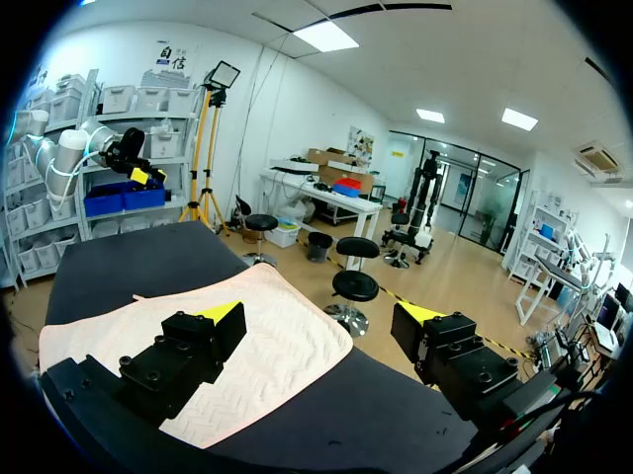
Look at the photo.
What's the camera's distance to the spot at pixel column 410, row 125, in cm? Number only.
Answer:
393.4
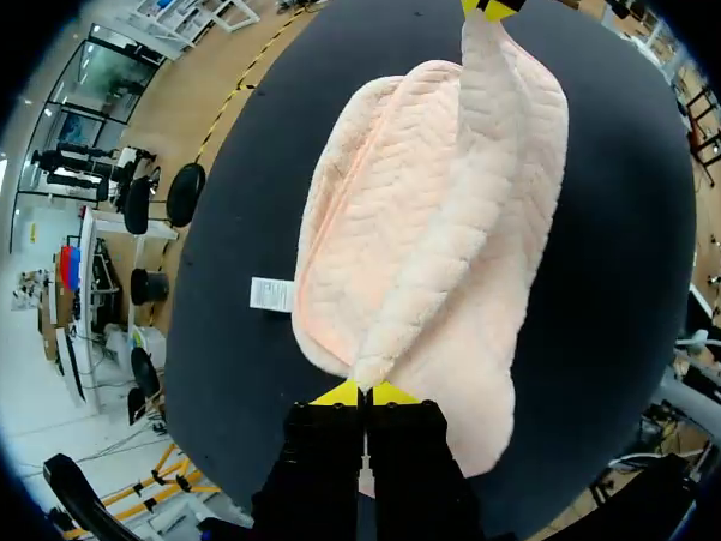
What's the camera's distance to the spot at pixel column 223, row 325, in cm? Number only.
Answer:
28.5
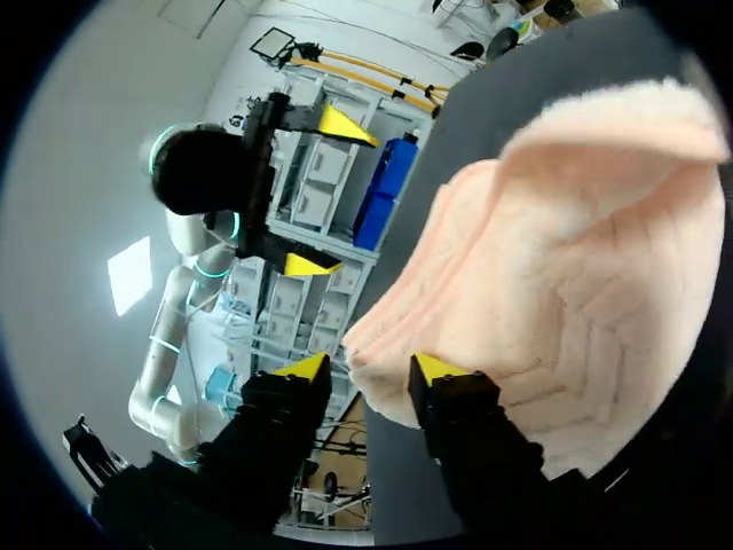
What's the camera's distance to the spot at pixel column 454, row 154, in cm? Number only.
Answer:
35.2
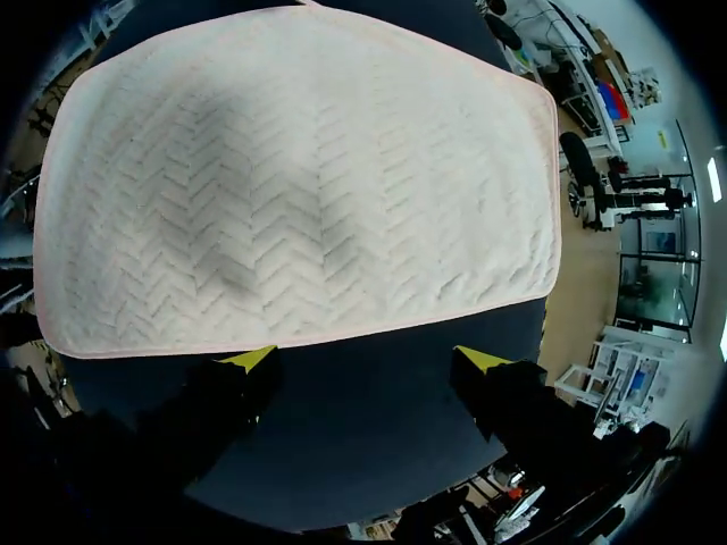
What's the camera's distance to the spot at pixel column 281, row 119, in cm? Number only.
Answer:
15.1
